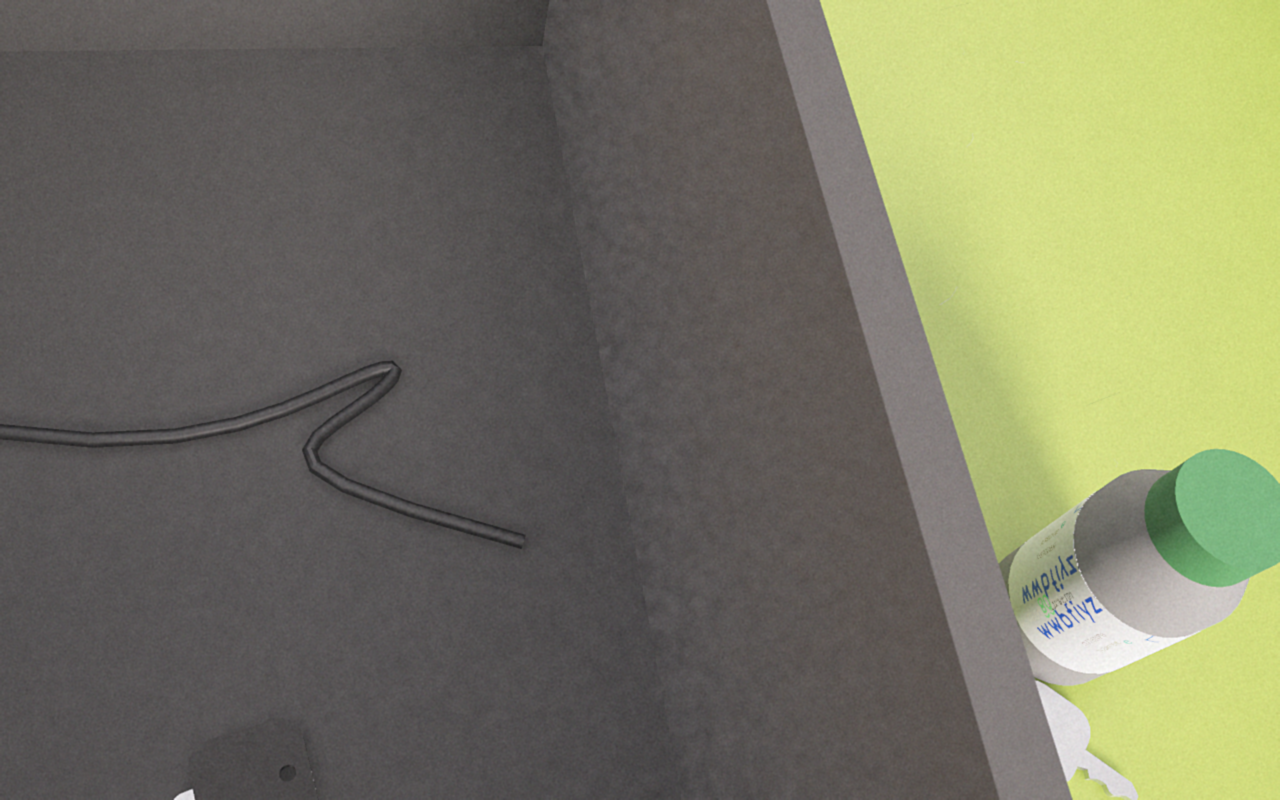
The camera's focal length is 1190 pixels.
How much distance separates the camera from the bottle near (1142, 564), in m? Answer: 0.284m
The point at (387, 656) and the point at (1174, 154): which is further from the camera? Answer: the point at (1174, 154)
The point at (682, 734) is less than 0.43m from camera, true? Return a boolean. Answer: true
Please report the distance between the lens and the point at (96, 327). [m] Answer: 0.333m
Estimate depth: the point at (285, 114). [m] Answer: 0.377m
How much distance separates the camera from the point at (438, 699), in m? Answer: 0.305m
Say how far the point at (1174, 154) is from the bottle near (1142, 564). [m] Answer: 0.222m
